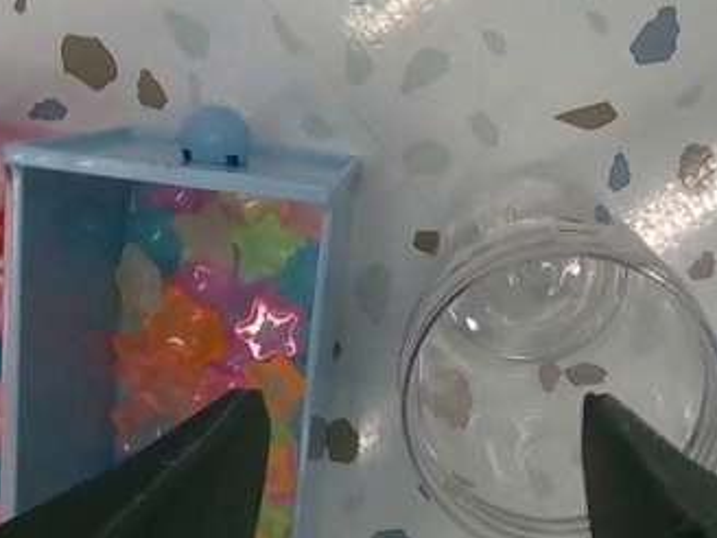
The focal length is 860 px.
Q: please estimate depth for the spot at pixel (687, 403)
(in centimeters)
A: The spot at pixel (687, 403) sits about 27.0 cm away.
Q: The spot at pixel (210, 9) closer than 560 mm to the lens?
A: yes
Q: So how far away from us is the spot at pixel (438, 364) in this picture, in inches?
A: Approximately 11.0 in.
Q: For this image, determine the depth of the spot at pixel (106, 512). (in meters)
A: It's about 0.094 m away.
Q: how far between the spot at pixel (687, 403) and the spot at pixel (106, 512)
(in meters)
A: My estimate is 0.222 m.
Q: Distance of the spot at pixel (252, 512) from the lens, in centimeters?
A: Estimated at 13.7 cm.
